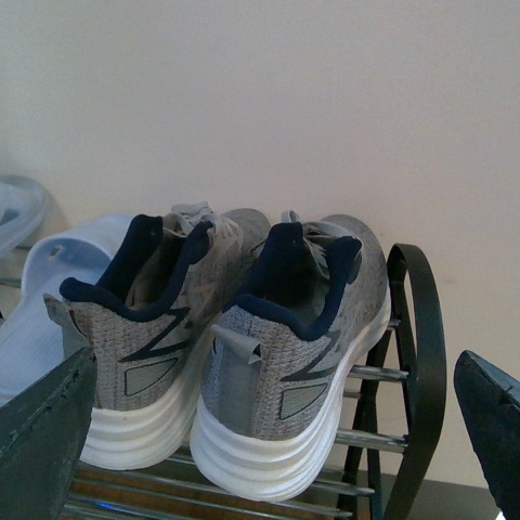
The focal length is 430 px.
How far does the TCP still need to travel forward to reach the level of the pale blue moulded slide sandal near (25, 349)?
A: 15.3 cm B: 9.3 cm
A
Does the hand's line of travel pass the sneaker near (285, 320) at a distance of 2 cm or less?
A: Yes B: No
B
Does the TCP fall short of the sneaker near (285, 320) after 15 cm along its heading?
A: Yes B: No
B
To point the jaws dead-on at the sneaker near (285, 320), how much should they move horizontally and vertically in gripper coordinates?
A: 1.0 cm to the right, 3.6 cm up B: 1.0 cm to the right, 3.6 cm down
B
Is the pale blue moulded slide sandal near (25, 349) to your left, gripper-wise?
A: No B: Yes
B
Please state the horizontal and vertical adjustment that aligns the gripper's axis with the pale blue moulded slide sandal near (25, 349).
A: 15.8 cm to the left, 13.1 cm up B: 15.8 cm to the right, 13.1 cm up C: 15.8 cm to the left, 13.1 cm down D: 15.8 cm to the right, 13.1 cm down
C
